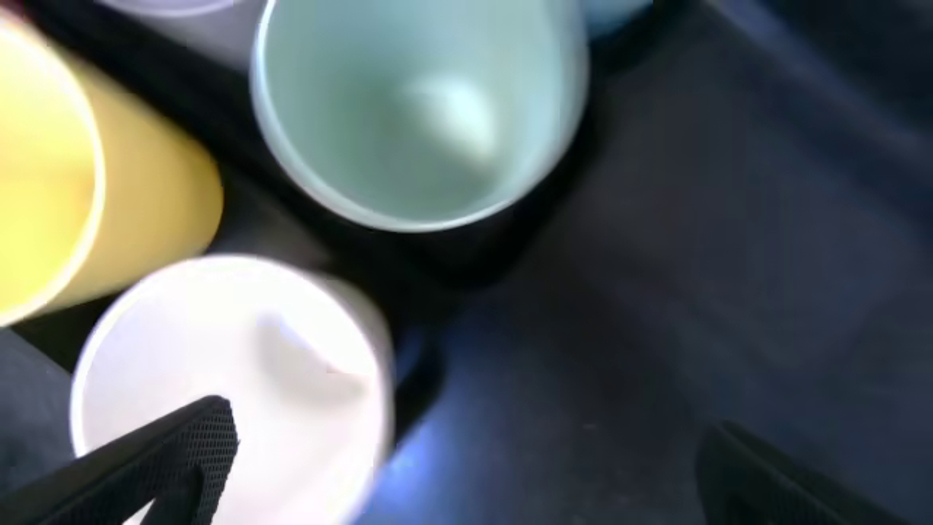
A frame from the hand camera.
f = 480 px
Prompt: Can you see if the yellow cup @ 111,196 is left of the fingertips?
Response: Yes

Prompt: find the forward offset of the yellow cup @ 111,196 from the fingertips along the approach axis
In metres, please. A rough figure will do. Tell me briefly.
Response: Around 0.04m to go.

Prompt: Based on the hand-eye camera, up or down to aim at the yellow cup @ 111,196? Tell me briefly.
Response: Up from the camera's view.

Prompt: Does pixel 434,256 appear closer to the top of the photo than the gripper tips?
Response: Yes.

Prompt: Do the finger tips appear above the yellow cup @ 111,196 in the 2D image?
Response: No.

